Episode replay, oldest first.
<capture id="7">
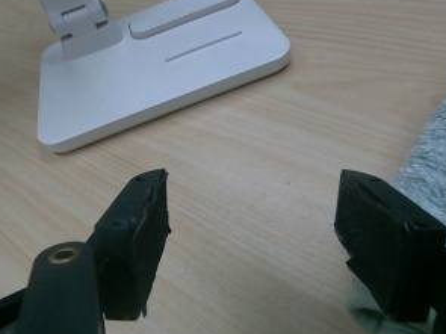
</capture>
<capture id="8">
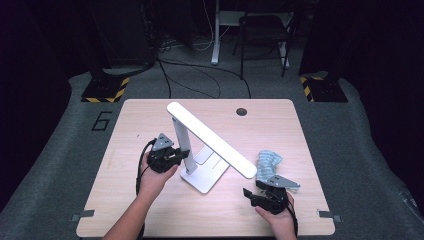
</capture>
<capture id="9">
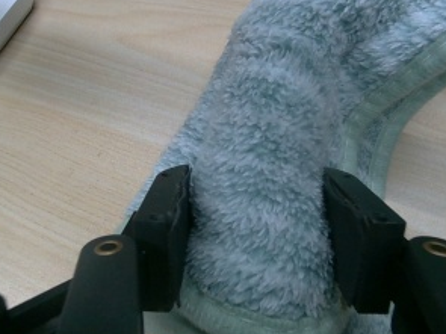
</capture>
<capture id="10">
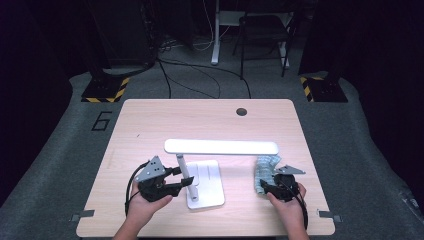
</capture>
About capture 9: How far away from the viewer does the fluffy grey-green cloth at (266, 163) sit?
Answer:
around 85 millimetres
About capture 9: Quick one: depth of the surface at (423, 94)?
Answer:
around 106 millimetres
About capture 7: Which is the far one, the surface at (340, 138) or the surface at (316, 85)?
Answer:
the surface at (316, 85)
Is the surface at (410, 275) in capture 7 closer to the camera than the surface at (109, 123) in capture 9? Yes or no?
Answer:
yes
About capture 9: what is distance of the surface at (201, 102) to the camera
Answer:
around 112 millimetres
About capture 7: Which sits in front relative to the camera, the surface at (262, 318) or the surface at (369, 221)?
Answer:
the surface at (369, 221)
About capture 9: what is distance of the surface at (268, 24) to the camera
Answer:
around 93 millimetres
